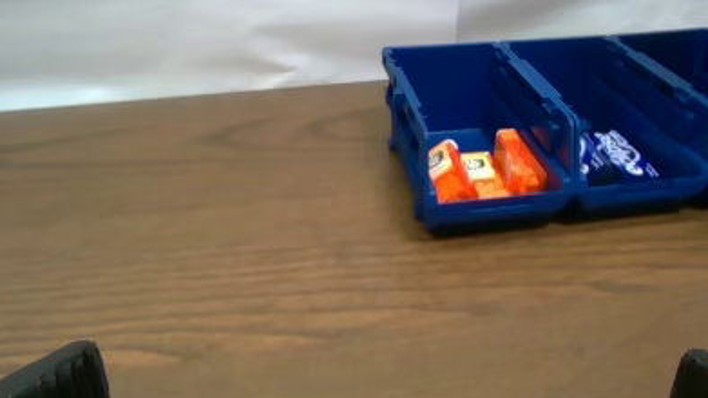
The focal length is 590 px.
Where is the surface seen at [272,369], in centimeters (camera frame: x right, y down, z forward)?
(-4.2, 8.9, 31.4)

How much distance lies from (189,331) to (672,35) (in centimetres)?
46.0

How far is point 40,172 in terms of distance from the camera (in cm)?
48.7

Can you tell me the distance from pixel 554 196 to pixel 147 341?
0.854ft

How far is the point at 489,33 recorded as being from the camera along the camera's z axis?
0.607 metres

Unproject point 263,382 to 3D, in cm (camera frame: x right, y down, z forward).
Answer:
(-4.6, 9.4, 30.7)

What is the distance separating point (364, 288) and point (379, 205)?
0.089 metres

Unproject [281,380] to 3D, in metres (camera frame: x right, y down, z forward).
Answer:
(-0.037, 0.093, 0.308)

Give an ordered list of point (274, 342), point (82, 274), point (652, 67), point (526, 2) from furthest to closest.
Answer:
point (526, 2) → point (652, 67) → point (82, 274) → point (274, 342)

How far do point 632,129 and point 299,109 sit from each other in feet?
0.988

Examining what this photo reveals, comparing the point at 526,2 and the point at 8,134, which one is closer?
the point at 8,134

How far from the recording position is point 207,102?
596 millimetres

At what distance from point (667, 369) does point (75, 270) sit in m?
0.354

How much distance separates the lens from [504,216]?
38.4 cm

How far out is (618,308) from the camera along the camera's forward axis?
1.111ft

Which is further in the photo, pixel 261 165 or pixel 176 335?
pixel 261 165

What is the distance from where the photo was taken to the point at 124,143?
1.725ft

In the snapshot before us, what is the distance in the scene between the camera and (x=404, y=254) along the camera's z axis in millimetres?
388

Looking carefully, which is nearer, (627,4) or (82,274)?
(82,274)

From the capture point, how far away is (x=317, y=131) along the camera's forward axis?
53.7 centimetres

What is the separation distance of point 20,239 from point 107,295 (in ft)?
0.328

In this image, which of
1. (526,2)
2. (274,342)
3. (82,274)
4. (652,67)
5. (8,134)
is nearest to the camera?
(274,342)

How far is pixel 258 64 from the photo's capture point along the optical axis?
0.593 m
